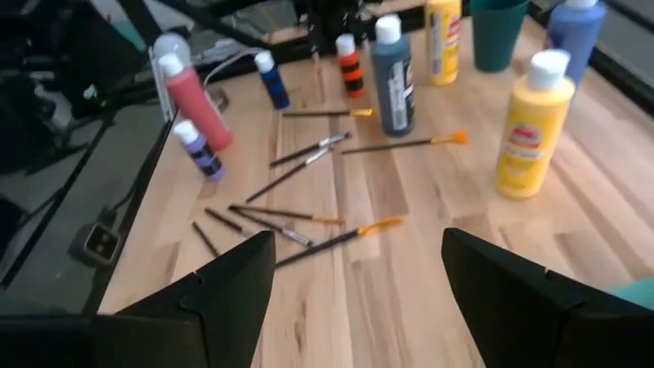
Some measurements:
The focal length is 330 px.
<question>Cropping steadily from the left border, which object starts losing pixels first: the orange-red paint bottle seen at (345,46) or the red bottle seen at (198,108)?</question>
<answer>the red bottle</answer>
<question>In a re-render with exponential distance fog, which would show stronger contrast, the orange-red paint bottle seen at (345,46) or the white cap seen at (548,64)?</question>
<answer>the white cap</answer>
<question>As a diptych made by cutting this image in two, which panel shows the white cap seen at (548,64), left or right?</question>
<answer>right</answer>
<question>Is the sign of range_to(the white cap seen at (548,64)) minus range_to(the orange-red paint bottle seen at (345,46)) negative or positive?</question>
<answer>negative</answer>
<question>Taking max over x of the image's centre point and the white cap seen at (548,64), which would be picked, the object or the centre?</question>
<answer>the object</answer>
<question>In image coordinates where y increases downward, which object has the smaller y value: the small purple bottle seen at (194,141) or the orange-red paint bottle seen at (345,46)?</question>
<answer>the orange-red paint bottle</answer>
